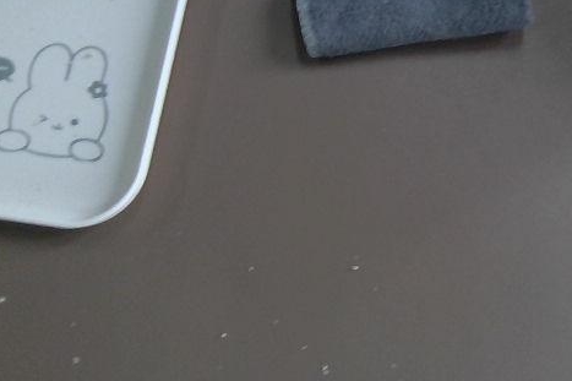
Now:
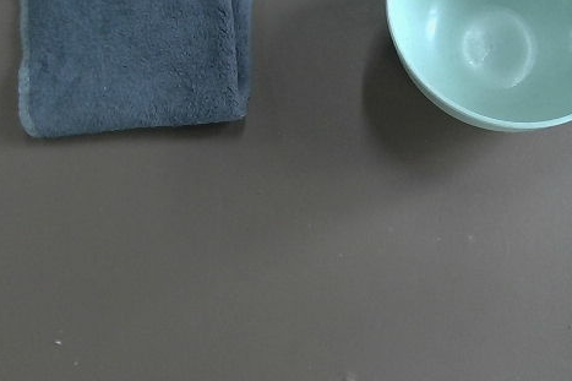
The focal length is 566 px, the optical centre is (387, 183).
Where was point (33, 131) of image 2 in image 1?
[315, 50]
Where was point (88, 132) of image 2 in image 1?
[368, 49]
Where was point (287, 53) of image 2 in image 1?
out of view
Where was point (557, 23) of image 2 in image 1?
out of view
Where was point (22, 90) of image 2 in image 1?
[301, 7]
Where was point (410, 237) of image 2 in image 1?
out of view
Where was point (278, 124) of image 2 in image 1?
[560, 32]
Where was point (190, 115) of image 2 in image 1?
[479, 23]
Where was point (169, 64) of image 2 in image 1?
out of view
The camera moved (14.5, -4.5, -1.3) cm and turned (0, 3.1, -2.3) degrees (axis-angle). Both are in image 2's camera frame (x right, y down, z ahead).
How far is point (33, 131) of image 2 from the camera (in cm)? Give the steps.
Same point in image 1: (315, 50)
Lens distortion: small
Without the rotation = (315, 50) rotated by (0, -3.1, 2.3) degrees = (289, 45)
Parallax in x = 289 − 33 = 256 px
Pixels from centre = 289 − 387 = -98 px
Depth = (focal length × move right − pixels from centre × move ahead) / parallax = (566 × 14.5 − (-98) × (-1.3)) / 256 = (8207 − 127.4) / 256 = 8079.6 / 256 = 31.6 cm
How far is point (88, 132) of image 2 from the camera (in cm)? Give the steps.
Same point in image 1: (368, 49)
Lens distortion: small
Without the rotation = (368, 49) rotated by (0, -3.1, 2.3) degrees = (343, 47)
Parallax in x = 343 − 88 = 255 px
Pixels from centre = 343 − 387 = -44 px
Depth = (focal length × move right − pixels from centre × move ahead) / parallax = (566 × 14.5 − (-44) × (-1.3)) / 255 = (8207 − 57.2) / 255 = 8149.8 / 255 = 32.0 cm
